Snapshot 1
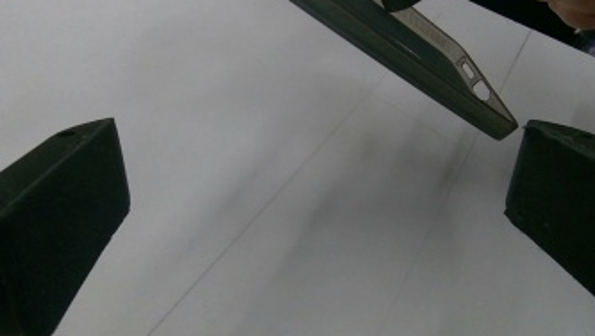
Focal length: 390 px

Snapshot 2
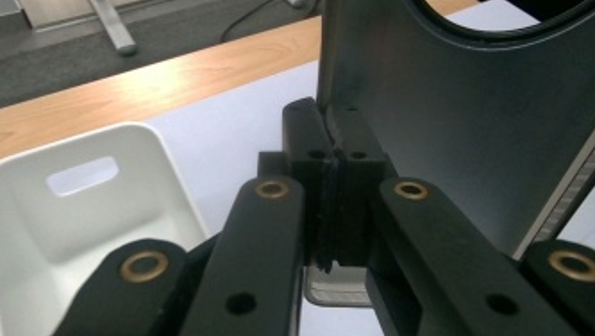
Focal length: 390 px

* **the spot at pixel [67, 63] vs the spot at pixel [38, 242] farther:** The spot at pixel [67, 63].
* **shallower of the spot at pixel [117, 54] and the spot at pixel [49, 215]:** The spot at pixel [49, 215].
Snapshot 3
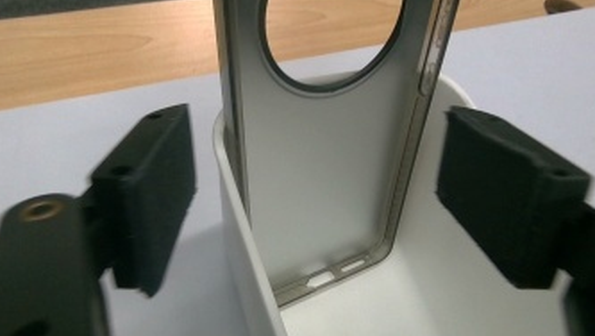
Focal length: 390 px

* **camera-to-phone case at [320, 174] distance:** 15.3 centimeters.
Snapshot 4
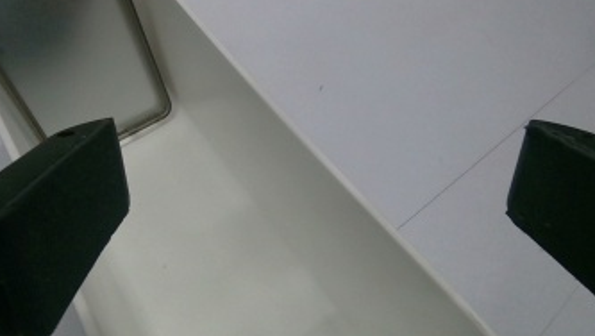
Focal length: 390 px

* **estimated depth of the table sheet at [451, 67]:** 33.2 centimeters.
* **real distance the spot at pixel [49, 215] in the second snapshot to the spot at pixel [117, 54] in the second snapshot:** 136.1 centimeters.
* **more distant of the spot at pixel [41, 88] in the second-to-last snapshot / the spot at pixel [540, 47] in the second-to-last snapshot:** The spot at pixel [540, 47] in the second-to-last snapshot.
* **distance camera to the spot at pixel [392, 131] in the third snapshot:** 15.9 centimeters.
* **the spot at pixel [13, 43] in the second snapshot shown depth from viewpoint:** 139.2 centimeters.
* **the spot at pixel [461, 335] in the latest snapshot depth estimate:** 12.5 centimeters.
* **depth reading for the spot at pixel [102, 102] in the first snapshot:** 26.3 centimeters.
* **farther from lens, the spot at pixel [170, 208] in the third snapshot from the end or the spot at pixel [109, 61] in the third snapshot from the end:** The spot at pixel [109, 61] in the third snapshot from the end.
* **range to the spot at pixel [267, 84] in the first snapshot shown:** 30.5 centimeters.
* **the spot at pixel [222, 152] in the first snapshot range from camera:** 25.7 centimeters.
